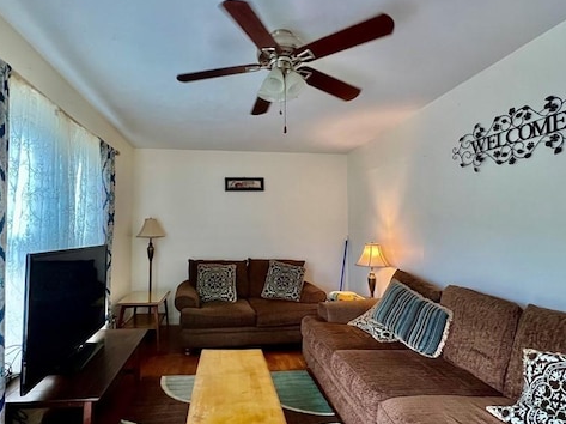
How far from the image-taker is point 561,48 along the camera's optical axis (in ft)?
6.64

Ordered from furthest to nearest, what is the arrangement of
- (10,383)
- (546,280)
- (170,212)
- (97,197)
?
1. (170,212)
2. (97,197)
3. (546,280)
4. (10,383)

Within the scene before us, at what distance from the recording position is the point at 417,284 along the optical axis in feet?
9.57

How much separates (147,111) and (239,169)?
1795 millimetres

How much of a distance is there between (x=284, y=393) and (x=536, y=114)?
8.43ft

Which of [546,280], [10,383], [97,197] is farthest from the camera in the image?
[97,197]

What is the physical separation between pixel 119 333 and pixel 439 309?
96.9 inches

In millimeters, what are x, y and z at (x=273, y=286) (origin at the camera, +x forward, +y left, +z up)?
(4113, 142, -912)

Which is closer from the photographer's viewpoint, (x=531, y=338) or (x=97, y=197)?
(x=531, y=338)

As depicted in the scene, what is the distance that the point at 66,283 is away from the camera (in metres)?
1.91

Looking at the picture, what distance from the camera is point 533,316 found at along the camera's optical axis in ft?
6.20

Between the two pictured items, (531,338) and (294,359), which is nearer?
(531,338)

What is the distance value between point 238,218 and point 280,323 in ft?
5.32

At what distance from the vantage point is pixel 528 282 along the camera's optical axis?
2.22m

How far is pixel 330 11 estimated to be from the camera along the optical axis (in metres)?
1.73

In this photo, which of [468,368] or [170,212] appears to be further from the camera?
[170,212]

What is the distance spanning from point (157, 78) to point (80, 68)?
51 cm

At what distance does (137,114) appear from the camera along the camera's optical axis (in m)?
3.08

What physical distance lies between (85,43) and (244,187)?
2.91 meters

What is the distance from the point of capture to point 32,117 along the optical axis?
199 cm

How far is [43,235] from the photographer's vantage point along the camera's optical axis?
2112 mm

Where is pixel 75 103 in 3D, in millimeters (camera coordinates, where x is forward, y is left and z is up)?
(2557, 1670, 870)

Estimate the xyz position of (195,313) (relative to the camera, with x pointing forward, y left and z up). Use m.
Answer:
(3.40, 0.92, -1.04)
